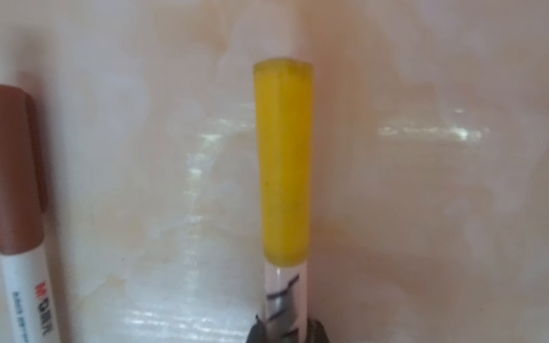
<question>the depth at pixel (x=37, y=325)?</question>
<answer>102 mm</answer>
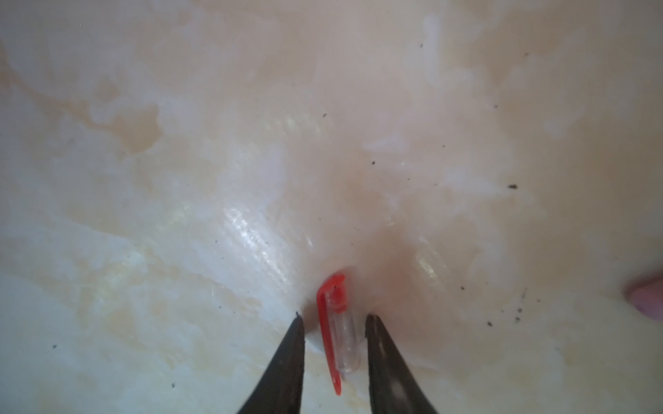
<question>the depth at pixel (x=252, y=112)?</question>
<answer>83 mm</answer>
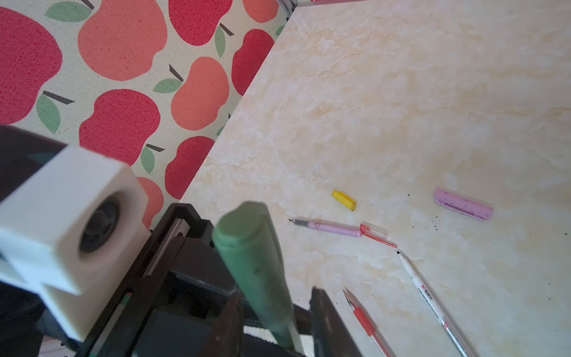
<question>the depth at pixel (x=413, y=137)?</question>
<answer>364 mm</answer>
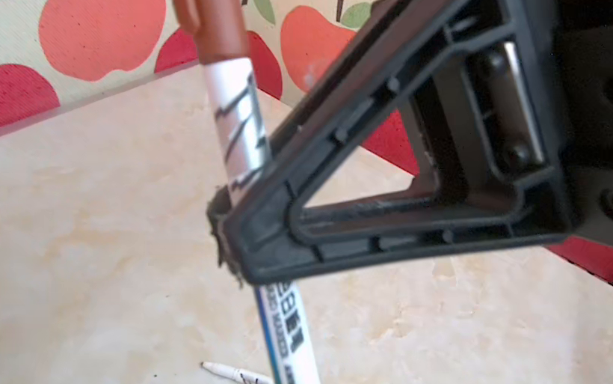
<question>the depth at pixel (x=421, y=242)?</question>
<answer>116 mm</answer>
